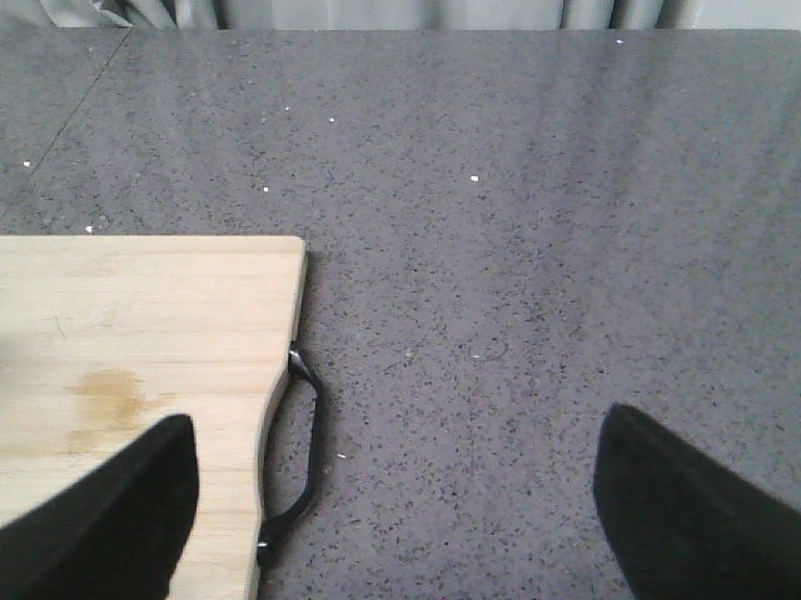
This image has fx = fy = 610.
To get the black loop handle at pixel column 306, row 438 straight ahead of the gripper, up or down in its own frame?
down
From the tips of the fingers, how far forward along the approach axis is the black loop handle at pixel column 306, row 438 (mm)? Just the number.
165
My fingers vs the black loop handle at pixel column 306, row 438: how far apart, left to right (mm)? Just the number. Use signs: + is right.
-48
